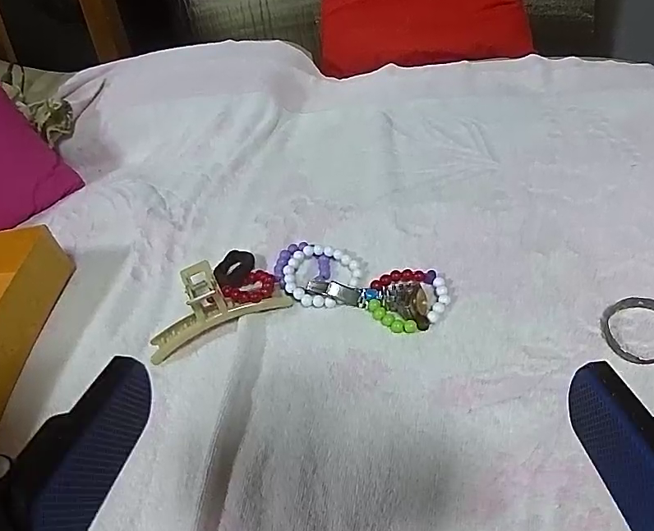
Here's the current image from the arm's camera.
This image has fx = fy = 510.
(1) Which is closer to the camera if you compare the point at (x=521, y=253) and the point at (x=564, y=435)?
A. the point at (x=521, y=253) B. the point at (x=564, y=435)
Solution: B
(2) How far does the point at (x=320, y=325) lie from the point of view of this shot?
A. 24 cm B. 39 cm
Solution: B
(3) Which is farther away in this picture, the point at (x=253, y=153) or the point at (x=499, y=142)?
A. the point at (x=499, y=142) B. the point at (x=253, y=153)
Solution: B
